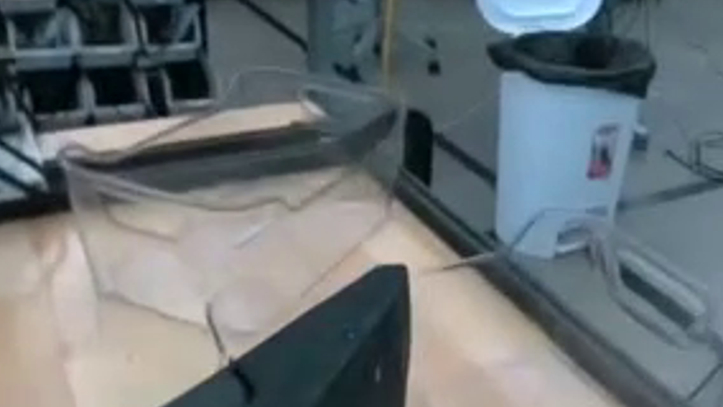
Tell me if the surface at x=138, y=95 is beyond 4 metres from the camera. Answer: No.
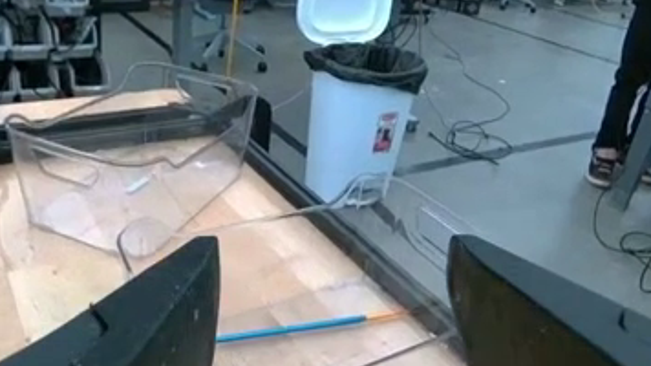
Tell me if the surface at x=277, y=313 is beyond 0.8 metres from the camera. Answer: No.
